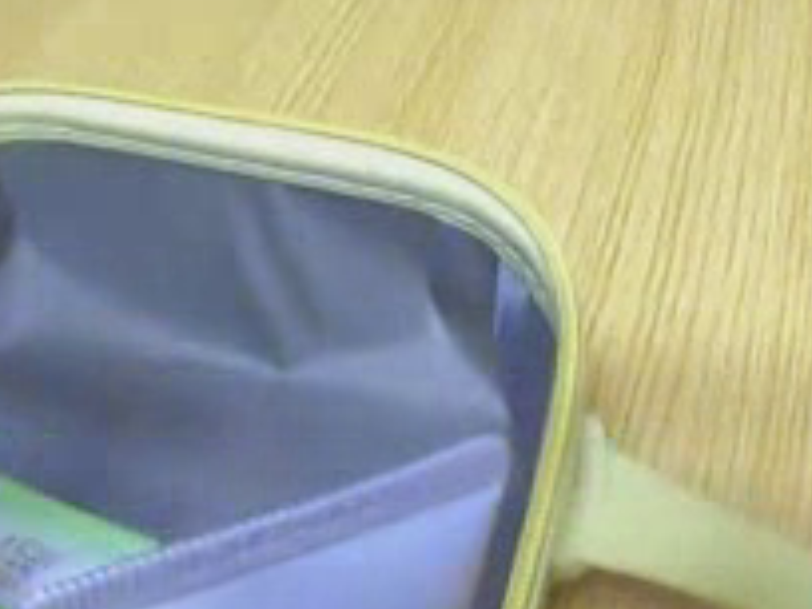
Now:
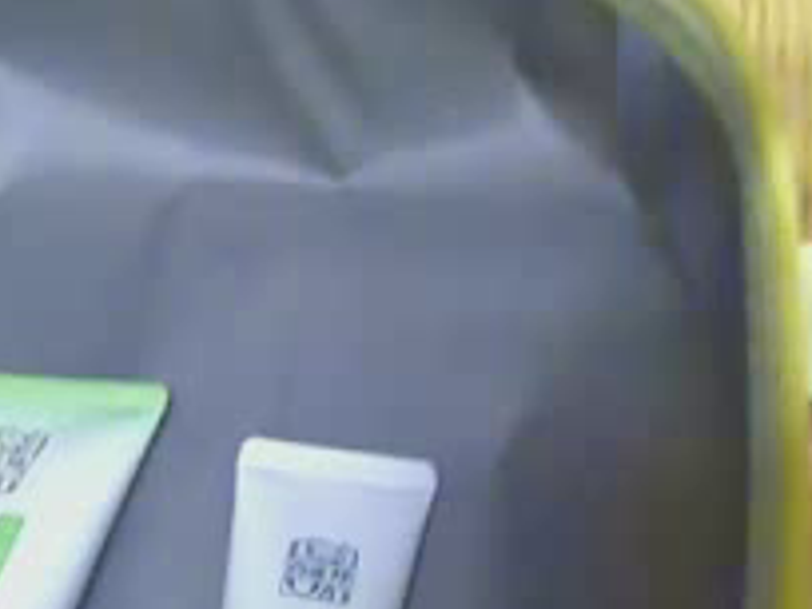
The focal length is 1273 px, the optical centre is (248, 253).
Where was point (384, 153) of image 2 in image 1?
[318, 351]
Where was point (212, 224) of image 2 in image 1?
[174, 392]
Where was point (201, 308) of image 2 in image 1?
[152, 455]
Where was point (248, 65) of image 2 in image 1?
[223, 269]
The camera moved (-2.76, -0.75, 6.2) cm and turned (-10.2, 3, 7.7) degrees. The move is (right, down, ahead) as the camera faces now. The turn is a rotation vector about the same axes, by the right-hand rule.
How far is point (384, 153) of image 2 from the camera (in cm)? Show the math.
Match in image 1: (318, 351)
Lens distortion: too large to triangulate
Depth ≈ 26.4 cm
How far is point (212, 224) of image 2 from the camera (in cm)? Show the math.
Match in image 1: (174, 392)
Lens distortion: too large to triangulate
Depth ≈ 27.3 cm
